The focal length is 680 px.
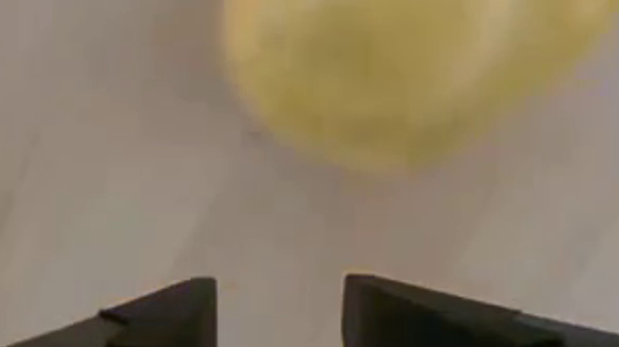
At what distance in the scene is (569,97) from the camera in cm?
21.9

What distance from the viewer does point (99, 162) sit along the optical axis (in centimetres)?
18.9

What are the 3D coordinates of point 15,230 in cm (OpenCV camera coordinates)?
(-8.6, 1.7, 18.8)

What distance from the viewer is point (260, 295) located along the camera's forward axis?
21.2cm

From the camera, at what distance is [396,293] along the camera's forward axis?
9.0 centimetres

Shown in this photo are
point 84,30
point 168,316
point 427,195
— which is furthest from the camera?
point 427,195

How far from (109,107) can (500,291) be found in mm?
139

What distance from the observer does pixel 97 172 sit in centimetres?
19.0

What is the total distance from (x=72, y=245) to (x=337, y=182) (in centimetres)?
8.2

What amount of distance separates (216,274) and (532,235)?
0.336 feet

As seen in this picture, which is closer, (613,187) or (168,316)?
(168,316)

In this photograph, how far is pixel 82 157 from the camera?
188mm

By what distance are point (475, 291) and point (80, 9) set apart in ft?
0.50

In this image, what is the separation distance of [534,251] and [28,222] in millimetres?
160

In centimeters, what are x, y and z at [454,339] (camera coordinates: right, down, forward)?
(1.5, 1.8, 7.5)

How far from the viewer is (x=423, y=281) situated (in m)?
0.22

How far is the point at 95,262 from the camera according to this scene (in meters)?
0.20

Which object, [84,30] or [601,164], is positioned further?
[601,164]

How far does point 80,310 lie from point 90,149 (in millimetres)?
51

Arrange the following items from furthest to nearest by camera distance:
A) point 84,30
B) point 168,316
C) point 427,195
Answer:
point 427,195, point 84,30, point 168,316

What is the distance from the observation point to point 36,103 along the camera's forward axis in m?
0.18

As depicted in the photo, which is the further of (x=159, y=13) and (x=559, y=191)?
(x=559, y=191)

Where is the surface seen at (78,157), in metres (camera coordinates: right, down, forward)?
(-0.066, -0.005, 0.187)
